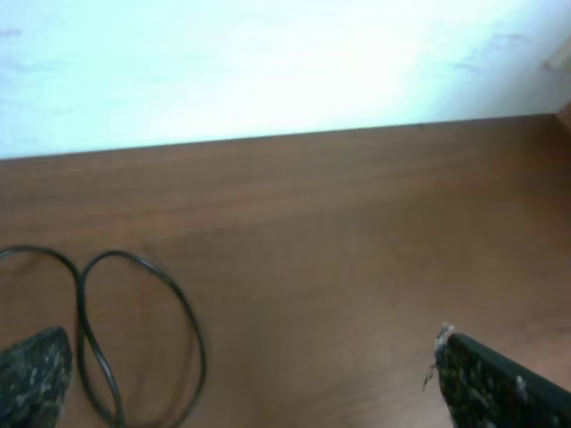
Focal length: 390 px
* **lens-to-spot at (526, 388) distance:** 0.071 metres
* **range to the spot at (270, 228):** 0.527 metres
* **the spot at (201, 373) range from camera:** 0.400 metres
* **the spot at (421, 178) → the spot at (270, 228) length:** 0.309 metres
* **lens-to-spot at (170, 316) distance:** 0.422 metres
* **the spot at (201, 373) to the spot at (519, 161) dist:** 0.742 metres
